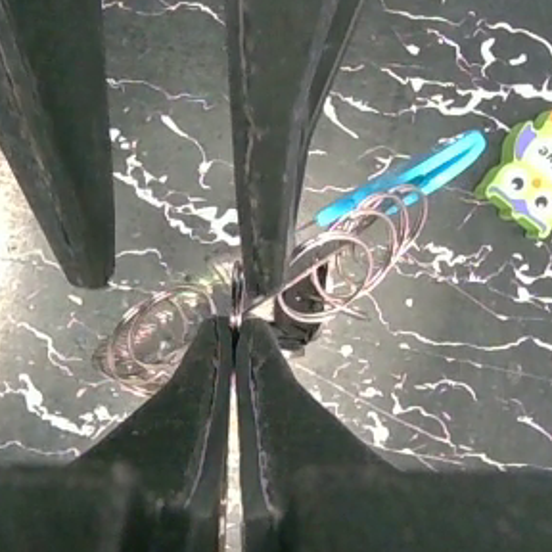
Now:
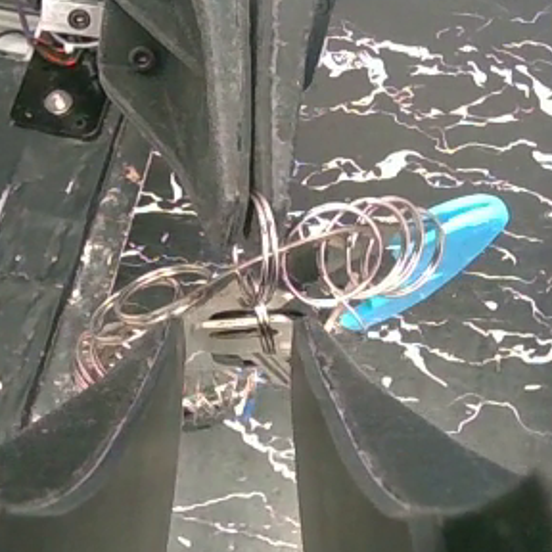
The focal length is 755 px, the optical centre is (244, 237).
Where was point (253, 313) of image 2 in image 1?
moved
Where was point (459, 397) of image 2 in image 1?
[369, 150]
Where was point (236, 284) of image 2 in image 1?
moved
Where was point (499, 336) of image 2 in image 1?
[417, 84]
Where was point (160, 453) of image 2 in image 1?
on the gripper
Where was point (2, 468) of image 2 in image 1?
on the gripper
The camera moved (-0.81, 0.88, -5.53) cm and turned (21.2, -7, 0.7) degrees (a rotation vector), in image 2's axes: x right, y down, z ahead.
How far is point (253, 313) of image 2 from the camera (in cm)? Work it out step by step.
Same point in image 1: it moved, so can't triangulate
Estimated depth ≈ 15.6 cm
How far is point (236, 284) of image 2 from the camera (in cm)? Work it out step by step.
Same point in image 1: it moved, so can't triangulate
Estimated depth ≈ 15.3 cm
